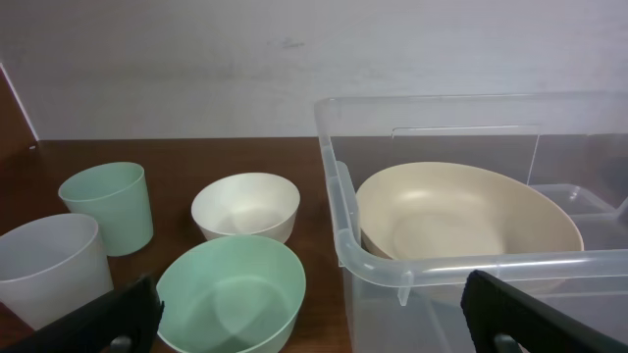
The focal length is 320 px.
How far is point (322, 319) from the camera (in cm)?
27.8
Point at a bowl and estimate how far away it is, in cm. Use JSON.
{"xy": [247, 204], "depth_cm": 40.4}
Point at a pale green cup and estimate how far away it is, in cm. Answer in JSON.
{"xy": [116, 204], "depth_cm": 31.0}
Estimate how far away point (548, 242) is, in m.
0.299
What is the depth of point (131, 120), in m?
0.624
